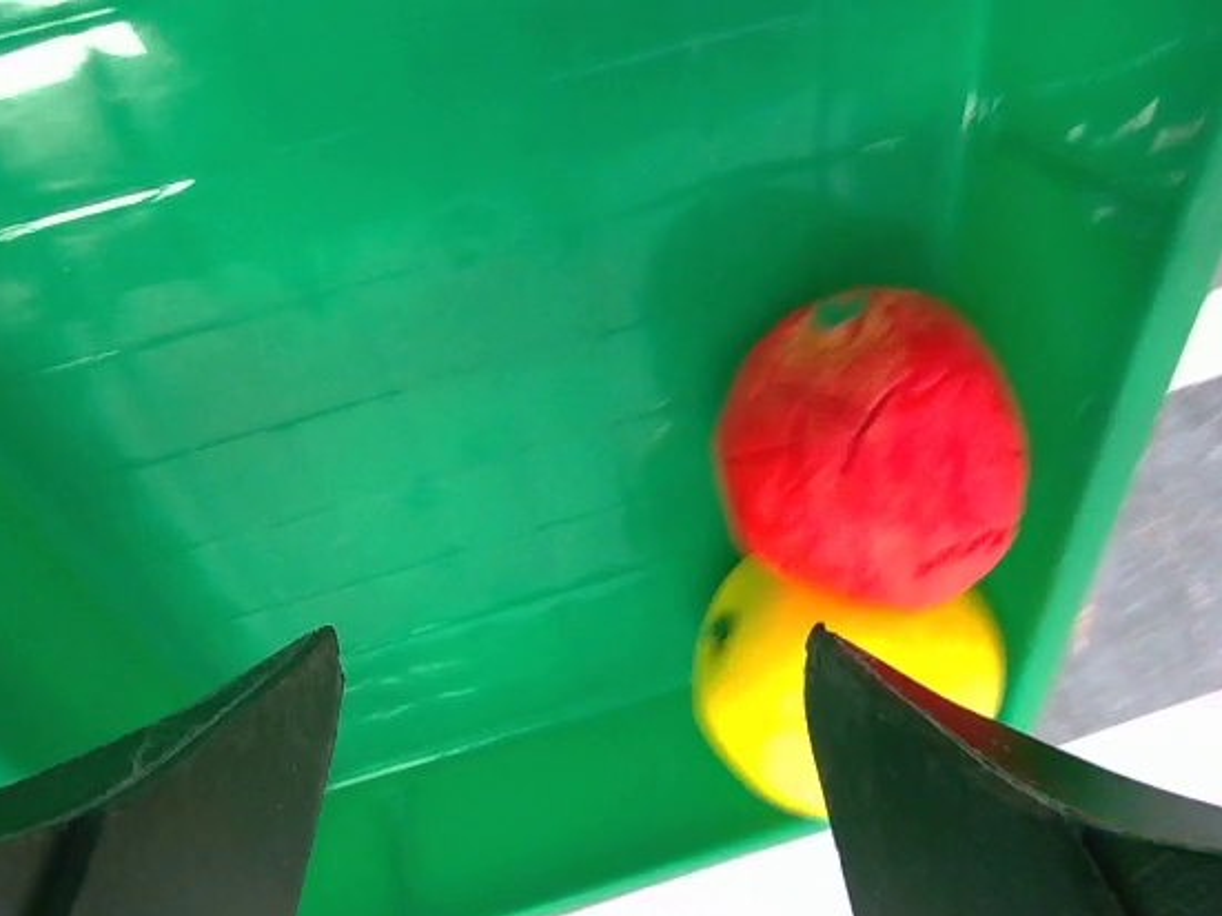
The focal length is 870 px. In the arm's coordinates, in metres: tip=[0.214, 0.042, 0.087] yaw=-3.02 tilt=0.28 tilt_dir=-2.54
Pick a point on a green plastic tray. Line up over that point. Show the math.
Green plastic tray: pixel (318, 333)
Going straight down, the gripper lands at: (490, 408)
Gap right in the image ≈ -0.035 m
Gap up in the image ≈ 0.024 m
Image right, in the arm's axes = (cos(yaw), sin(yaw)) = (cos(-3.02), sin(-3.02)) = (-0.993, -0.121)
Image up, in the arm's axes = (-sin(yaw), cos(yaw)) = (0.121, -0.993)
Move = gap right × image right + gap up × image up = -0.035 × (-0.993, -0.121) + 0.024 × (0.121, -0.993) = (0.038, -0.020) m
Target = tip + move = (0.214, 0.042) + (0.038, -0.020) = (0.252, 0.022) m
Distance to move = √(0.038² + (-0.020)²) = 0.043 m
Lined up before moving (within 0.02 m)? 0.043 ≥ 0.02, so no
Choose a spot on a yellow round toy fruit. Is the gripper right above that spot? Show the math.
Yellow round toy fruit: pixel (766, 690)
Going straight down, the gripper lands at: (490, 408)
Gap right in the image ≈ 0.055 m
Gap up in the image ≈ -0.060 m
Image right, in the arm's axes = (cos(yaw), sin(yaw)) = (cos(-3.02), sin(-3.02)) = (-0.993, -0.121)
Image up, in the arm's axes = (-sin(yaw), cos(yaw)) = (0.121, -0.993)
Move = gap right × image right + gap up × image up = 0.055 × (-0.993, -0.121) + (-0.060) × (0.121, -0.993) = (-0.062, 0.053) m
Target = tip + move = (0.214, 0.042) + (-0.062, 0.053) = (0.152, 0.095) m
Distance to move = √((-0.062)² + 0.053²) = 0.082 m
Lined up (within 0.02 m)? 0.082 ≥ 0.02, so no
